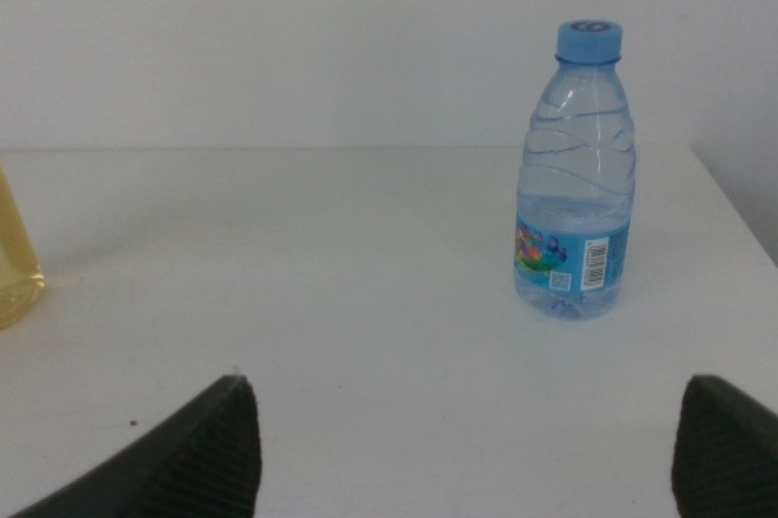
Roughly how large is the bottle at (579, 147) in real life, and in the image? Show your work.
Actual size ≈ 16.2 cm
Edges: (561, 318), (594, 20)
Apparent size = √((594 - 561)² + (318 - 20)²) = 300 px
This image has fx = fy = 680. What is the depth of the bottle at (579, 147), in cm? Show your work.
Depth = focal length · actual size / apparent size = 680 · 16.2 / 300 = 36.7 cm
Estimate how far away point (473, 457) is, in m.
0.316
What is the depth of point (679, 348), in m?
0.382
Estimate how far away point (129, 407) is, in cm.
34.9
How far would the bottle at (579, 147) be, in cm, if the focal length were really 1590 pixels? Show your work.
Depth = focal length · actual size / apparent size = 1590 · 16.2 / 300 = 85.9 cm
